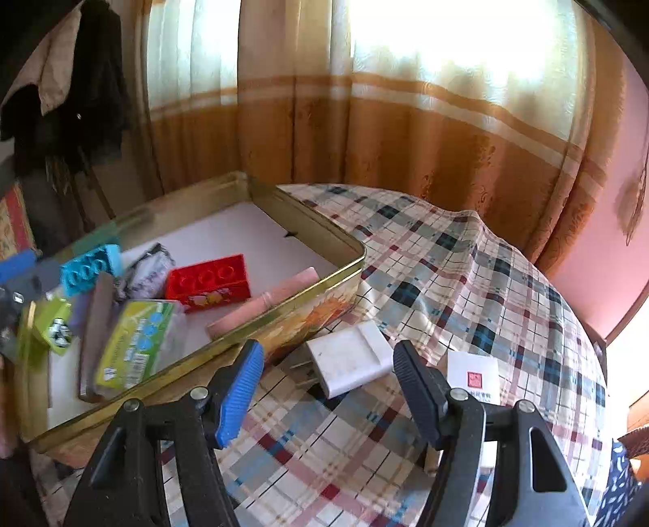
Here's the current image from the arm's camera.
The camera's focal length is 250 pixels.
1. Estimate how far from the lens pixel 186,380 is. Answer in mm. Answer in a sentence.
From the viewpoint of this photo, pixel 186,380 is 102 mm away.
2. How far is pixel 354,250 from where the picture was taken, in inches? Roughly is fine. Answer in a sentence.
Measured from the camera, pixel 354,250 is 7 in away.
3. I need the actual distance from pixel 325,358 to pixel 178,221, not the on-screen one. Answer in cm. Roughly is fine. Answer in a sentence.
The 3D distance between pixel 325,358 and pixel 178,221 comes to 22 cm.
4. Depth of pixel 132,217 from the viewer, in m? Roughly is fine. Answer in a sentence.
Pixel 132,217 has a depth from the camera of 0.19 m.
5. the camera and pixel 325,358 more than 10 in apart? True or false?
false
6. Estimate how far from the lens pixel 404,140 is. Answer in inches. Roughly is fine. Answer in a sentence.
In camera coordinates, pixel 404,140 has a depth of 19 in.
